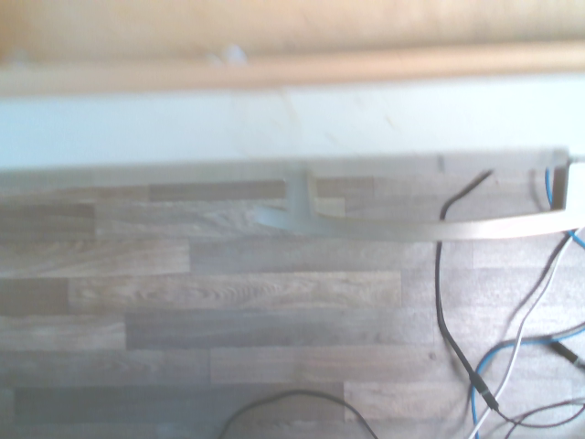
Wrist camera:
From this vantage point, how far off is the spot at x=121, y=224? Approximately 99.2 centimeters.
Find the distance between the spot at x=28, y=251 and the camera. Approximately 100.4 centimeters.
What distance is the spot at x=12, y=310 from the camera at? Approximately 100.9 centimeters.
